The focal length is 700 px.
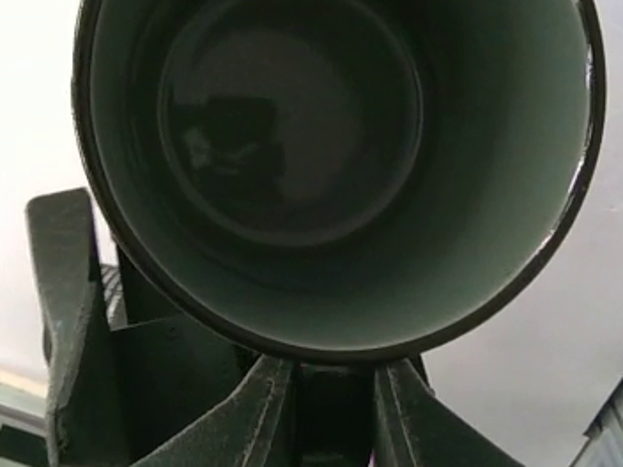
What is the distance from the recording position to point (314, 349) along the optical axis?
0.393ft

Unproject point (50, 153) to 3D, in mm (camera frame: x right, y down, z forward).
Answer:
(-266, -81, 724)

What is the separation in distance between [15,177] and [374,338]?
699mm

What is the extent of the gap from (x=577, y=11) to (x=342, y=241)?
74mm

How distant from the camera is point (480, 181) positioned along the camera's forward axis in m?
0.15

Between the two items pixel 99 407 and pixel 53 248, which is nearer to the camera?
pixel 99 407

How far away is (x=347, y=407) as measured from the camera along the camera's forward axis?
0.13 m

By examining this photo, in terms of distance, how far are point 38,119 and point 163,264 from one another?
656mm

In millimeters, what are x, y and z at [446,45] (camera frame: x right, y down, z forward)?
(30, -42, 155)

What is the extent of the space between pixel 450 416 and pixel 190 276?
5.2 cm

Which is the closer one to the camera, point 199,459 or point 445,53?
point 199,459

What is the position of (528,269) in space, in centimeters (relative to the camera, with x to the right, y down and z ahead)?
(3.9, 0.6, 12.2)

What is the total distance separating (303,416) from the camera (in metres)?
0.13

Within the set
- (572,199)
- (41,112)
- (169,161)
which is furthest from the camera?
(41,112)

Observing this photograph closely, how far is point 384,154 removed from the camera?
6.67 inches

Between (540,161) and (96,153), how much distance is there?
0.08 meters

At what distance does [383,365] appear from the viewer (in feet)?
0.40

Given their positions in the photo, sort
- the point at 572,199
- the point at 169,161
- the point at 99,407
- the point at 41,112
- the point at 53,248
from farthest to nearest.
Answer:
1. the point at 41,112
2. the point at 53,248
3. the point at 99,407
4. the point at 169,161
5. the point at 572,199

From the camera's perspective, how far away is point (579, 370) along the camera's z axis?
76.3 centimetres

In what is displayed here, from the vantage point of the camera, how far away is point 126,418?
0.21 m

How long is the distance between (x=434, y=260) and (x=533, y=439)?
2.447ft

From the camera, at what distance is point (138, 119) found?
0.14 m

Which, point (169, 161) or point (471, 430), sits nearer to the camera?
point (471, 430)
